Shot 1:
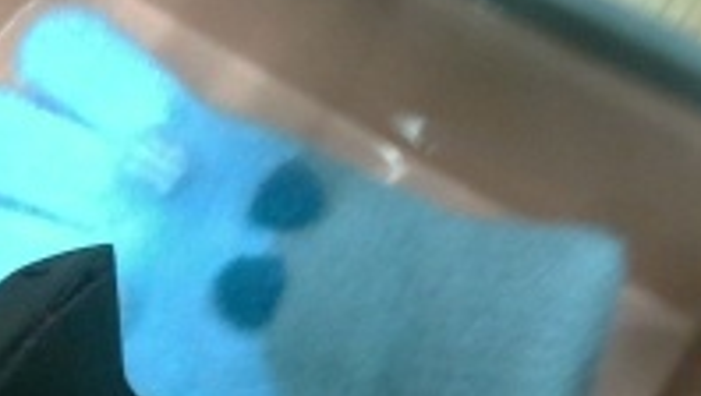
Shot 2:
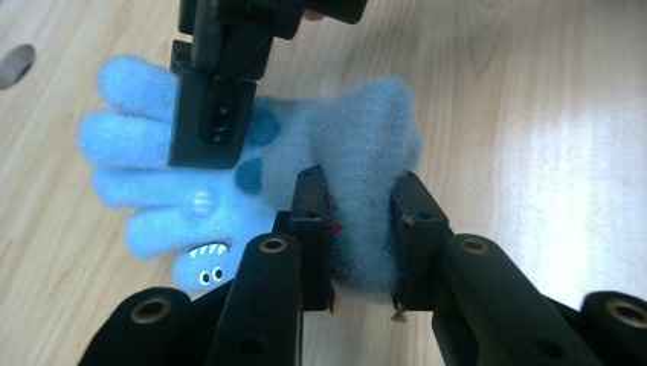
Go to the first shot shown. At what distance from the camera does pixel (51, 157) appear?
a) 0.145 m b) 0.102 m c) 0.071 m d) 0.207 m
a
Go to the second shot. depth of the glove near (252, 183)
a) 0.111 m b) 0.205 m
a
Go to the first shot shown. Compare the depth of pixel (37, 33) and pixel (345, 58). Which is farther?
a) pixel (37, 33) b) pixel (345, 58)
b
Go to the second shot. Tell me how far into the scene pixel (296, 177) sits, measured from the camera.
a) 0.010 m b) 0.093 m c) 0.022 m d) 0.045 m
b
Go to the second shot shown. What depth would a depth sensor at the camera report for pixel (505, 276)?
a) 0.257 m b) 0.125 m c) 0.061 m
c
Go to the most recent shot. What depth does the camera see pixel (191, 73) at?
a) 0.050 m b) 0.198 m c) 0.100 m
c
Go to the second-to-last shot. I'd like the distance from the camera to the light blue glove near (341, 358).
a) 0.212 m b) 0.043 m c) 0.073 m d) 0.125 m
d
